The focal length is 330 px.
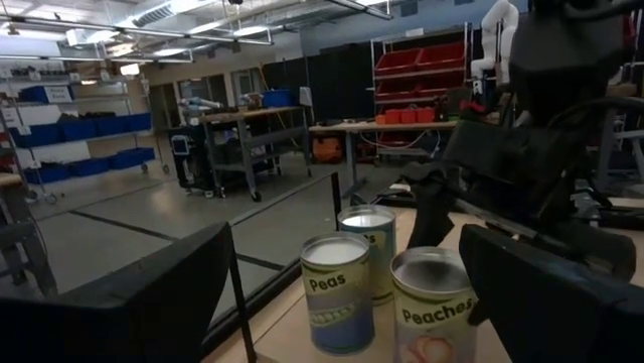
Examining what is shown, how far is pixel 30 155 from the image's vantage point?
381.2cm

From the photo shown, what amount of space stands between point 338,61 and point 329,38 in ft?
4.357

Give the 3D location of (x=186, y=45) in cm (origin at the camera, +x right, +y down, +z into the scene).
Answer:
(-209.4, -211.0, 492.9)

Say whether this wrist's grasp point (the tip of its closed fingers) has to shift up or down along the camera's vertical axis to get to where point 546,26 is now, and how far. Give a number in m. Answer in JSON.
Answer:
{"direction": "up", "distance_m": 0.127}

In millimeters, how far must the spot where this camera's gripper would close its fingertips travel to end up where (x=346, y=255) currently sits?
203

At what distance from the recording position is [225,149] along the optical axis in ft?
11.883

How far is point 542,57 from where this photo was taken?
216 millimetres

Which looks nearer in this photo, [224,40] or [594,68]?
[594,68]

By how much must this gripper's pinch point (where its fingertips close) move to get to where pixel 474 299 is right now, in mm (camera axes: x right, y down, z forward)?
(101, 66, 129)

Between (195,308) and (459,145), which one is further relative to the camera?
(459,145)

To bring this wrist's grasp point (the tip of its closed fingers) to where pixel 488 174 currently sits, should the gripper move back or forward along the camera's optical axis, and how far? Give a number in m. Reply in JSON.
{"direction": "forward", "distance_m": 0.124}

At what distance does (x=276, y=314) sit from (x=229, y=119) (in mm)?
3203

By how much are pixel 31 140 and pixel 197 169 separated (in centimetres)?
199.3

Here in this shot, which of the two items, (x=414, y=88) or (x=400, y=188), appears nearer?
(x=400, y=188)

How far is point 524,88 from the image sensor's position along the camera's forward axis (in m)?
0.233

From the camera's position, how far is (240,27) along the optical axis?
4947mm

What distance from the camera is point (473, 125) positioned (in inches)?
9.48

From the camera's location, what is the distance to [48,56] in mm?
4501

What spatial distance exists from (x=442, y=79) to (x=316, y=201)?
6.046 ft

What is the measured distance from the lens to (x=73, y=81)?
4.544 m

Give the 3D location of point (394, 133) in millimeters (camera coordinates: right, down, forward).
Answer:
(744, -535, 3424)

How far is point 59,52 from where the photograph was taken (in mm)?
4758

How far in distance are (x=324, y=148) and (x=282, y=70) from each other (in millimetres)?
1262

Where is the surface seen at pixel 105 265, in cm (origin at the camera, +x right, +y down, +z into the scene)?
(-164.1, 60.7, 241.7)

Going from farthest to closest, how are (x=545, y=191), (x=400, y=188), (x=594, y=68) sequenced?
1. (x=400, y=188)
2. (x=545, y=191)
3. (x=594, y=68)

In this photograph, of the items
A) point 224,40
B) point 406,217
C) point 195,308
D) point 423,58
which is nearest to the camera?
point 195,308

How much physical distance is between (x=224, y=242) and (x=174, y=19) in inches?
226.85
